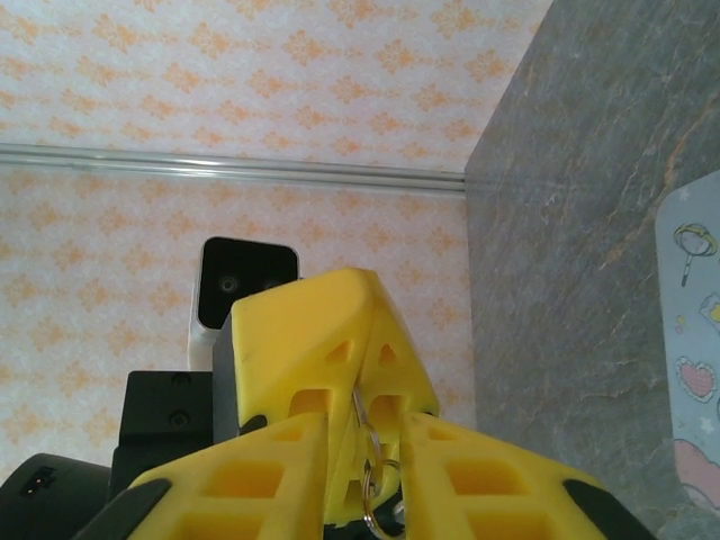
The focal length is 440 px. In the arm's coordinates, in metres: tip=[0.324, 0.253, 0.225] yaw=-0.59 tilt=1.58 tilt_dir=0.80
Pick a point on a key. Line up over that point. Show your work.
Key: pixel (359, 411)
Spot straight below the gripper: (366, 431)
Gap right in the image ≈ 0.001 m
Gap up in the image ≈ 0.006 m
Image right, in the arm's axes = (cos(yaw), sin(yaw)) = (cos(-0.59), sin(-0.59)) = (0.831, -0.556)
Image up, in the arm's axes = (-sin(yaw), cos(yaw)) = (0.556, 0.831)
Move = gap right · image right + gap up · image up = 0.001 · (0.831, -0.556) + 0.006 · (0.556, 0.831) = (0.004, 0.004) m
Target = tip + move = (0.324, 0.253) + (0.004, 0.004) = (0.328, 0.257) m
Distance to move = √(0.004² + 0.004²) = 0.006 m
Lined up to begin with (within 0.02 m)? 0.006 < 0.02, so yes
